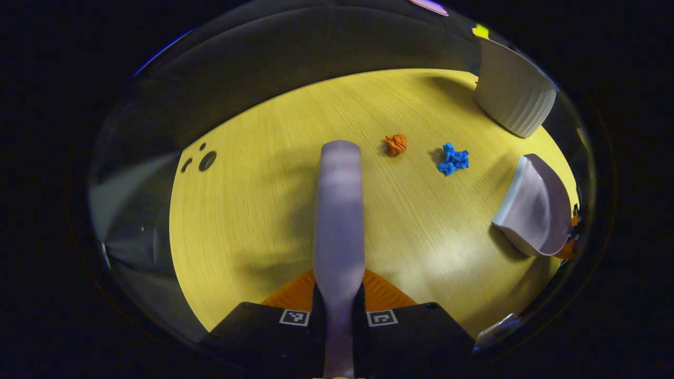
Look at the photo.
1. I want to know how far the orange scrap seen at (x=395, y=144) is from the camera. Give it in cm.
20.1
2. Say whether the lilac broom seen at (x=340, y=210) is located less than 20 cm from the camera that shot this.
yes
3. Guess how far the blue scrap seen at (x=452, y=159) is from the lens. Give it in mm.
182
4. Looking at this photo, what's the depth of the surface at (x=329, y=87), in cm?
30.8
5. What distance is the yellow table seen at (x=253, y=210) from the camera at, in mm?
206
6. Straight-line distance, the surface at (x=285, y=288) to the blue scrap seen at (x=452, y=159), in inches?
9.6
